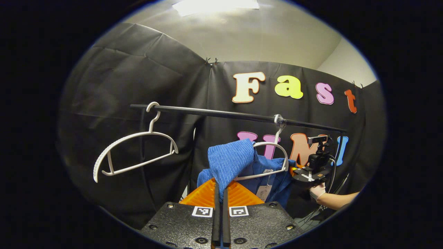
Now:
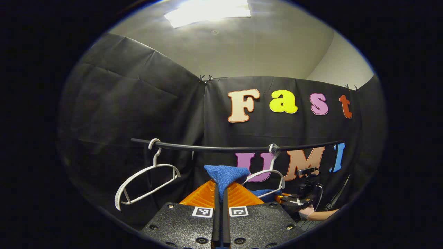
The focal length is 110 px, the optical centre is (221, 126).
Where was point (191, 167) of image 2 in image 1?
[192, 147]
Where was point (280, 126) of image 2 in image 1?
[284, 110]
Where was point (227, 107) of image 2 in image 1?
[231, 88]
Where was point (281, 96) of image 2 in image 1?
[287, 81]
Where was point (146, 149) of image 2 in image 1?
[144, 114]
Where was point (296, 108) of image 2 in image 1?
[302, 93]
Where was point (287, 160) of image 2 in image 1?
[290, 146]
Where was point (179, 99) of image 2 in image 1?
[184, 77]
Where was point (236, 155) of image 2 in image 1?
[238, 135]
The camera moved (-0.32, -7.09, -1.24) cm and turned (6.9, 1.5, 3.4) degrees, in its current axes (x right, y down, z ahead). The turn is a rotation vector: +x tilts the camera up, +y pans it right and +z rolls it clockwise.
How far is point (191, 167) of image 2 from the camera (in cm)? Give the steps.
Match in image 1: (192, 147)
Lens distortion: too large to triangulate
Estimated depth ≈ 86.1 cm
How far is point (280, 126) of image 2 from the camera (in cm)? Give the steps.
Match in image 1: (284, 110)
Lens distortion: too large to triangulate
Estimated depth ≈ 72.3 cm
